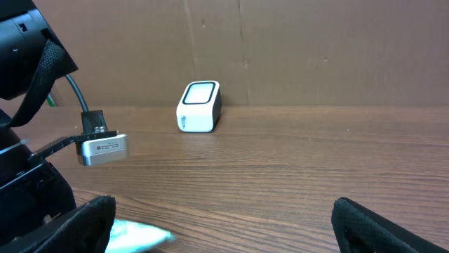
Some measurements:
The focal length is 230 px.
[INFO] the white barcode scanner at pixel (198, 109) separation from fingertips: 43.4 centimetres
